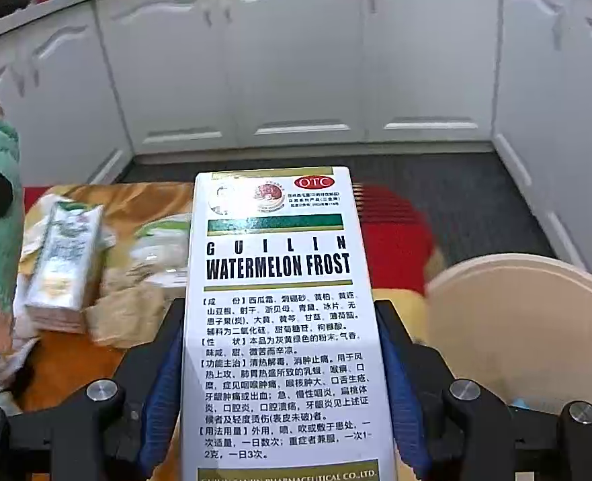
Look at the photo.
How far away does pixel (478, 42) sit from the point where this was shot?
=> Around 3.8 feet.
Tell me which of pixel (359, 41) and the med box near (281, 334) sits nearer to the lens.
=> The med box near (281, 334).
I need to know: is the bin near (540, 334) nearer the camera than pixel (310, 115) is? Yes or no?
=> Yes.
